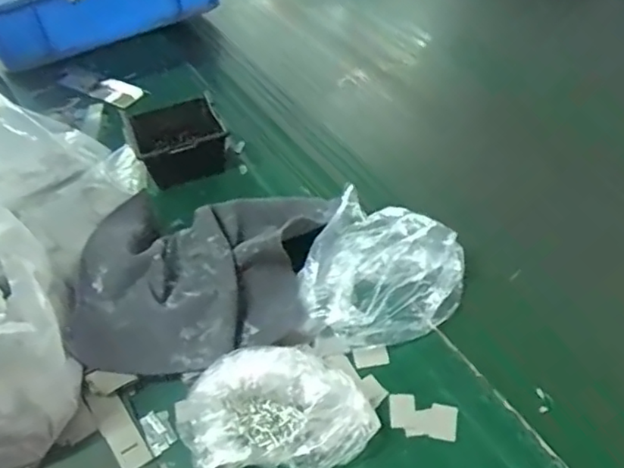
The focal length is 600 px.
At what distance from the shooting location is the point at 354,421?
0.510 m

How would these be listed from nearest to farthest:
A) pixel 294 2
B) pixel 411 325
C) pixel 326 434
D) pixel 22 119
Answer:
1. pixel 326 434
2. pixel 411 325
3. pixel 22 119
4. pixel 294 2

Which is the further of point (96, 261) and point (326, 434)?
point (96, 261)

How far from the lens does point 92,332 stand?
1.898ft

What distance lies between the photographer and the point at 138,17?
1.068m

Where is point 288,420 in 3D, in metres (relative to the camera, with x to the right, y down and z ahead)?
(-0.020, 0.162, 0.522)

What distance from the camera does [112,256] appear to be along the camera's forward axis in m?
0.596

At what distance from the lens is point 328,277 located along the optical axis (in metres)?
0.593

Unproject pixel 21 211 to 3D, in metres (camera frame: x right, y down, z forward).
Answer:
(-0.283, -0.022, 0.587)

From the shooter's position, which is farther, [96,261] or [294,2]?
[294,2]

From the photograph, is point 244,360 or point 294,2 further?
point 294,2

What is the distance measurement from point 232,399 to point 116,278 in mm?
174

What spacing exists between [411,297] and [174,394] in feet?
0.798

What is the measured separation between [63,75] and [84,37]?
0.165 m

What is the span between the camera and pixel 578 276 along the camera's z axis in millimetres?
1232

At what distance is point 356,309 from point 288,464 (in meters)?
0.149

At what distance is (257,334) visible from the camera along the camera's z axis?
0.593 metres

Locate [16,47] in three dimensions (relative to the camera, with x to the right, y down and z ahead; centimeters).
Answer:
(-55.5, -35.0, 112.9)

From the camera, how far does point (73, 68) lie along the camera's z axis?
1.009 m

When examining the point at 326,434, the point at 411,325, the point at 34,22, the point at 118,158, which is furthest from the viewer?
the point at 34,22

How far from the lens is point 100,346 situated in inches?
22.44

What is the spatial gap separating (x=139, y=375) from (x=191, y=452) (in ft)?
0.308

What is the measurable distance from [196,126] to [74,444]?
44.2 cm
